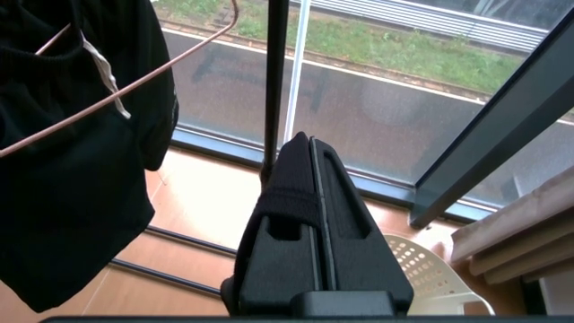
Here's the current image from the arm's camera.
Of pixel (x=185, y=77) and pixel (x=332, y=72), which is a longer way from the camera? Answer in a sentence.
Pixel (x=185, y=77) is deeper.
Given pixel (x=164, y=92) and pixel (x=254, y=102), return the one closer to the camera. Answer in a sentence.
That would be pixel (x=164, y=92).
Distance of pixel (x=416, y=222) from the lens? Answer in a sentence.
It's 130 centimeters away.
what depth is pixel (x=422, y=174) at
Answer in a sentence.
It's 132 centimeters away.
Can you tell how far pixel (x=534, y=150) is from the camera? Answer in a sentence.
The camera is 103 centimeters from pixel (x=534, y=150).
